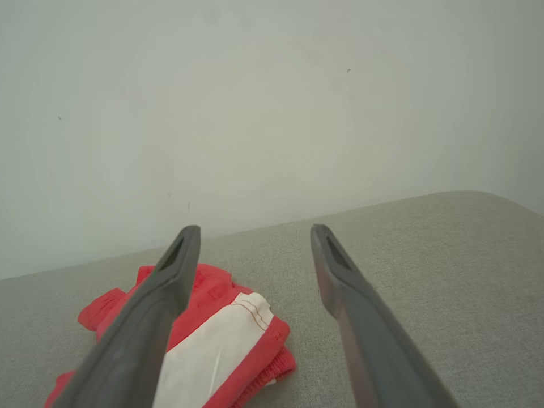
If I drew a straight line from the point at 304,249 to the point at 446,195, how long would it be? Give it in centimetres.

About 26.1cm.

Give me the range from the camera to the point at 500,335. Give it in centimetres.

About 21.3cm.

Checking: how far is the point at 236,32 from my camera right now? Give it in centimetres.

About 46.8cm.

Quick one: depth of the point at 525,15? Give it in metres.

About 0.468m.

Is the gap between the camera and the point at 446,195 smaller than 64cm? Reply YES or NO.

YES.

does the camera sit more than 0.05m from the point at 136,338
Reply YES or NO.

YES.

